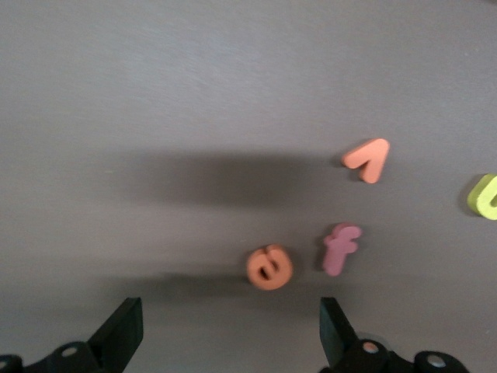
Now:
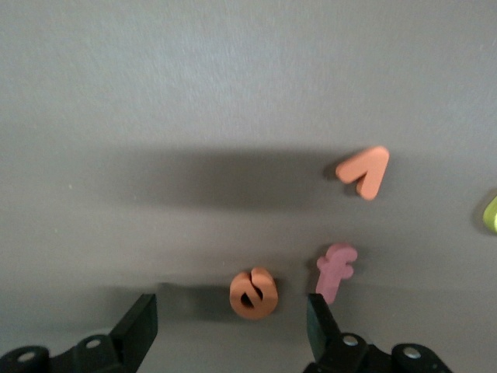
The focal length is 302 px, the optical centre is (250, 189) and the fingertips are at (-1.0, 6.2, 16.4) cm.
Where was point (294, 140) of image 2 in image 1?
[306, 132]
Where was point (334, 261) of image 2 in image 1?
[340, 238]
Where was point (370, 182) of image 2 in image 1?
[371, 169]
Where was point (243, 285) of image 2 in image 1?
[259, 260]
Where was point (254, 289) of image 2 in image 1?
[269, 263]
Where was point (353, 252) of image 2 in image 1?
[357, 230]
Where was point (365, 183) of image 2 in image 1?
[367, 170]
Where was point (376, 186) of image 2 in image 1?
[377, 173]
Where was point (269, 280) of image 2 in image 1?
[283, 255]
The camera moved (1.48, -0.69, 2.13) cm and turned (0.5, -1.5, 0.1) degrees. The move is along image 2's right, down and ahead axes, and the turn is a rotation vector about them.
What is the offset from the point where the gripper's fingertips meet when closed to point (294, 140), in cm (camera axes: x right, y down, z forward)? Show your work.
In image 1: (306, 132)
Lens distortion: small
Without the rotation = (306, 132) rotated by (-0.5, 1.5, -0.1) degrees = (314, 134)
Parallax in x = 314 - 294 = 20 px
Pixels from centre = 314 - 250 = 64 px
Depth = (focal length * move right - pixels from centre * move ahead) / parallax = (302 * 1.48 - 64 * 2.13) / 20 = (446.96 - 136.32) / 20 = 310.64 / 20 = 15.5 cm
Right of the camera = (x - centre x) * depth / focal length = (294 - 250) * 15.5 / 302 = 2.3 cm
Down from the camera = (y - centre y) * depth / focal length = (140 - 189) * 15.5 / 302 = -2.5 cm
Offset = (right, down, depth) - fingertips = (2.3, -2.5, 15.5) - (-1.0, 6.2, 16.4) = (3.3, -8.7, -0.9) cm
Between the fingers? no
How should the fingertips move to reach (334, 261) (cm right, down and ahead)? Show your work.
In image 1: (340, 238)
Lens distortion: small
Without the rotation = (340, 238) rotated by (-0.5, 1.5, -0.1) degrees = (349, 241)
Parallax in y = 241 - 261 = -20 px
Pixels from centre = 241 - 189 = 52 px
Depth = (focal length * move down - pixels from centre * move ahead) / parallax = (302 * (-0.69) - 52 * 2.13) / (-20) = (-208.38 - 110.76) / (-20) = -319.14 / (-20) = 16.0 cm
Right of the camera = (x - centre x) * depth / focal length = (334 - 250) * 16.0 / 302 = 4.5 cm
Down from the camera = (y - centre y) * depth / focal length = (261 - 189) * 16.0 / 302 = 3.8 cm
Offset = (right, down, depth) - fingertips = (4.5, 3.8, 16.0) - (-1.0, 6.2, 16.4) = (5.5, -2.4, -0.4) cm
Between the fingers? no
